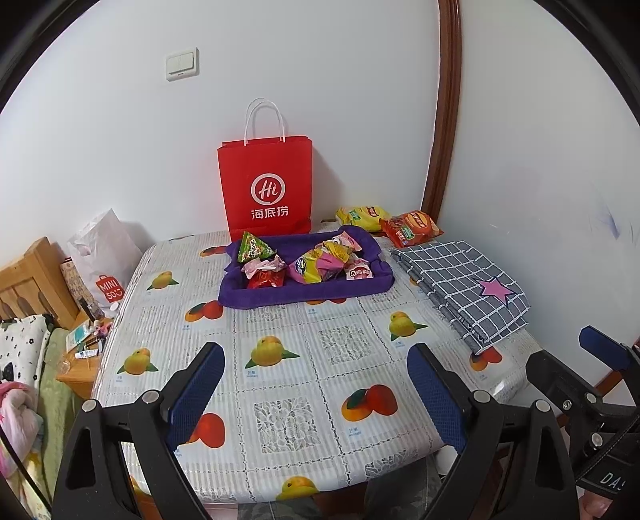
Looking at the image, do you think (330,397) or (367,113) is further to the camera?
(367,113)

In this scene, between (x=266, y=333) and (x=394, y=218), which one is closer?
(x=266, y=333)

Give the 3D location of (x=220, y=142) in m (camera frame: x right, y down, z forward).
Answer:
(-0.257, -0.365, 0.555)

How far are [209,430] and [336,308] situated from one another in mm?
313

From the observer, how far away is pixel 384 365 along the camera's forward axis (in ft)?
1.186

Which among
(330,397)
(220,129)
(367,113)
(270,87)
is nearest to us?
(330,397)

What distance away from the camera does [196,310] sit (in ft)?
1.472

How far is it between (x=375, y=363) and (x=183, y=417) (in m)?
0.341

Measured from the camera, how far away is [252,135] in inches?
22.41

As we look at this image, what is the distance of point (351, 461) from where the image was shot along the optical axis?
242 mm

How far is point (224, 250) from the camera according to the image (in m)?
0.633

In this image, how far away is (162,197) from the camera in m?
0.598

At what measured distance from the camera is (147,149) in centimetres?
49.3

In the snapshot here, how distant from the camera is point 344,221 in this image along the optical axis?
0.717 metres

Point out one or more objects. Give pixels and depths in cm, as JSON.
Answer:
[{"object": "orange chip bag", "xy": [412, 228], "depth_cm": 65.7}, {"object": "purple tray", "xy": [304, 294], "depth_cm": 46.8}, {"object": "white shopping bag", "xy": [104, 256], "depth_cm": 48.8}, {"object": "red paper bag", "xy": [266, 188], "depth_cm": 56.6}, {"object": "yellow chip bag", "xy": [360, 216], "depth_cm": 70.5}, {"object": "pink star", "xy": [496, 290], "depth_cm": 46.4}]

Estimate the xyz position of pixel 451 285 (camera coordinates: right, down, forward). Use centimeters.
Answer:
(29.9, 1.8, 48.0)

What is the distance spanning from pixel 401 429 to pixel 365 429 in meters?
0.050

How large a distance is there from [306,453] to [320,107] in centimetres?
75.7
